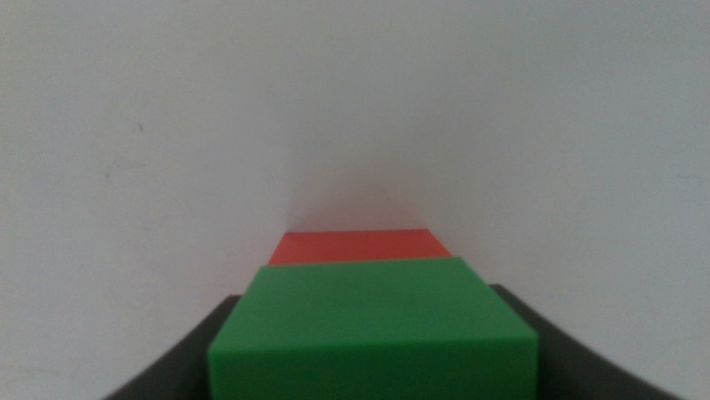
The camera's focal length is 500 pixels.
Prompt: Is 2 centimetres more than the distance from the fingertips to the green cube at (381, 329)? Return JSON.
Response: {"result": false}

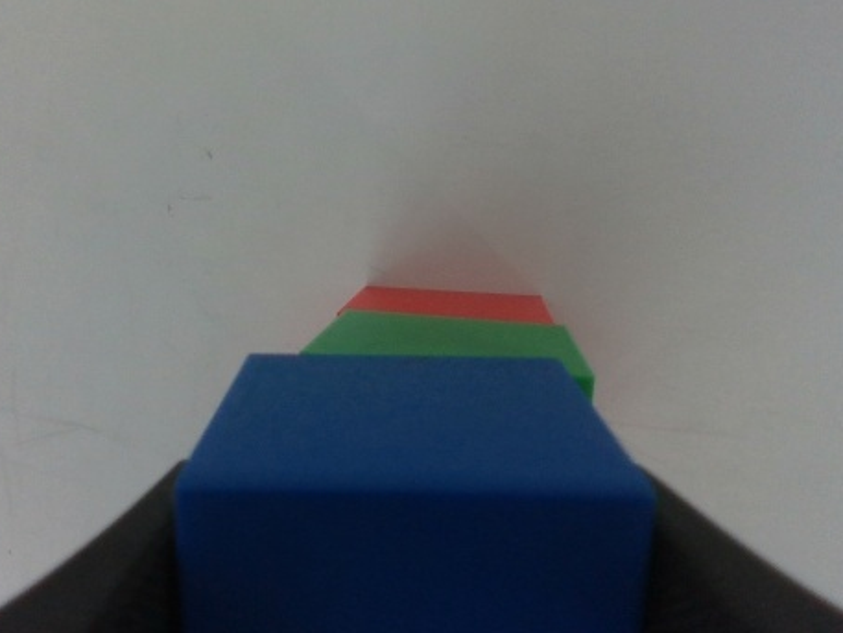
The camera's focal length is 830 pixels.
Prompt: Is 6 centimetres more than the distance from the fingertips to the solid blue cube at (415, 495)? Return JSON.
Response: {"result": true}

